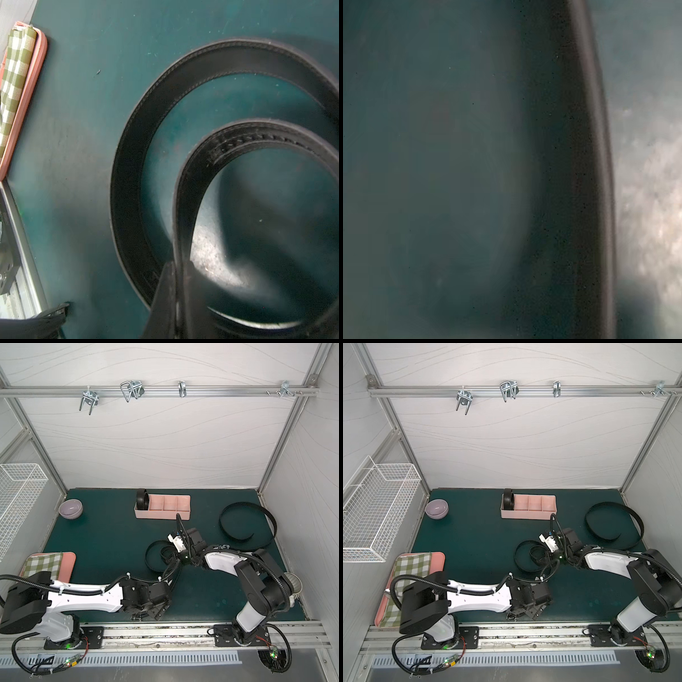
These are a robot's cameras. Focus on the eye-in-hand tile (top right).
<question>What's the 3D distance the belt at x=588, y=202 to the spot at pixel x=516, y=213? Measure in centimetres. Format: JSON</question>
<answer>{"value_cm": 2.1}</answer>
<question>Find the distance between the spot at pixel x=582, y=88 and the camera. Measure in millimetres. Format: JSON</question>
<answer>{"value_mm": 105}</answer>
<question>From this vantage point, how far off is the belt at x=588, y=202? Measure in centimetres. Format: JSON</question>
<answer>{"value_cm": 10.9}</answer>
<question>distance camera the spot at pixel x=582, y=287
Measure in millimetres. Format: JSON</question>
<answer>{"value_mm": 114}</answer>
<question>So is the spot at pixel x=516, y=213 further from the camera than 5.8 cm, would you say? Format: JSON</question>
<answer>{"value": true}</answer>
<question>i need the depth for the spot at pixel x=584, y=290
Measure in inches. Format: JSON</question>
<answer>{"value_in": 4.4}</answer>
